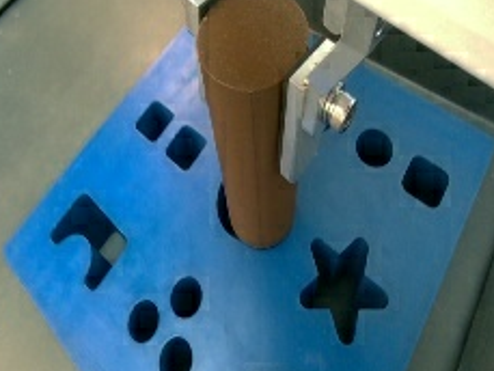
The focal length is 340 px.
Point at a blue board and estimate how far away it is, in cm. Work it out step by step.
Location: (391, 199)
Opposite edges: (58, 182), (421, 331)
Size in pixels = √((421 - 58)² + (331 - 182)²) = 392 px
Real size ≈ 23.9 cm
Distance from the camera = focal length · real size / size in pixels = 340 · 23.9 / 392 = 20.7 cm
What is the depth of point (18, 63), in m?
0.377
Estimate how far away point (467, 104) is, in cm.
27.1
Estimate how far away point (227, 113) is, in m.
0.122
